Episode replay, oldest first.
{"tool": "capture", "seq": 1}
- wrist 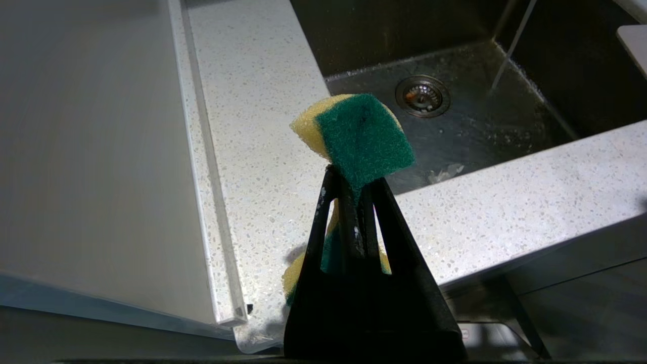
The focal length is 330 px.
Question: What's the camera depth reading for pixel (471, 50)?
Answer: 77.2 cm

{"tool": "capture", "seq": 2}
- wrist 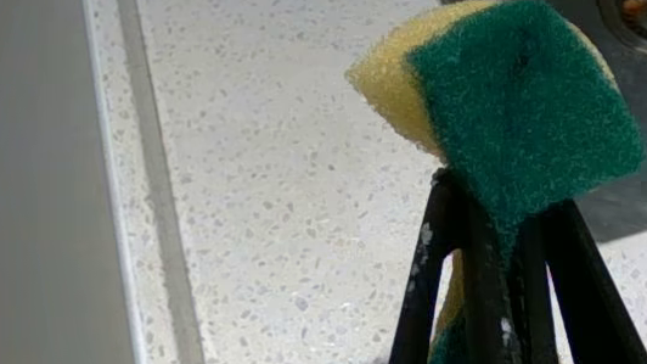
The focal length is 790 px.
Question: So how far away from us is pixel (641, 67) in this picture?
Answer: 65.5 cm

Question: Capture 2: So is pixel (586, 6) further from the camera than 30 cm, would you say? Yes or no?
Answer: yes

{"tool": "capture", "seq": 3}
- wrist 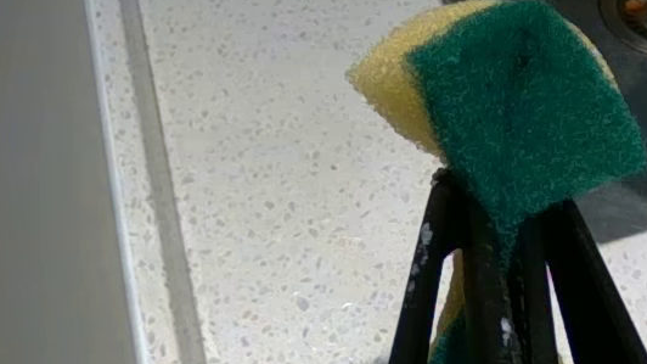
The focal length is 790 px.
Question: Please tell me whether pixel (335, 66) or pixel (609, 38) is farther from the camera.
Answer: pixel (609, 38)

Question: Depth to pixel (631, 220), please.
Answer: 58.2 cm

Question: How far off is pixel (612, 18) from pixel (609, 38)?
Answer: 2.2 cm

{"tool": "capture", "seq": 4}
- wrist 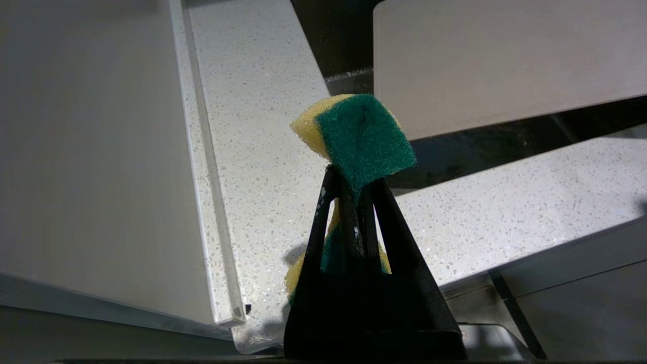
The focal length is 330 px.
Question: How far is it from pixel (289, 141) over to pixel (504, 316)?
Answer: 105.7 cm

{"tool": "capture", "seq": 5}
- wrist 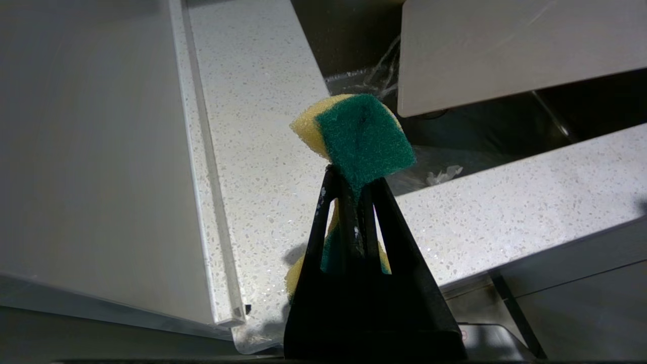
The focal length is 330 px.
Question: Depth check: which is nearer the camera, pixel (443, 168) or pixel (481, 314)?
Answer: pixel (443, 168)

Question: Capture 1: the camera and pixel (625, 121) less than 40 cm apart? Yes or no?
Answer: no

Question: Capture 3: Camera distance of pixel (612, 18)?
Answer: 68.7 cm

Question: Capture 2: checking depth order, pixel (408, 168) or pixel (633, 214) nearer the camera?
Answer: pixel (408, 168)

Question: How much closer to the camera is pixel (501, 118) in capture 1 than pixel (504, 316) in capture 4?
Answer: 39.0 cm

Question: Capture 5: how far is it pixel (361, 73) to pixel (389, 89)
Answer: 7.5 cm

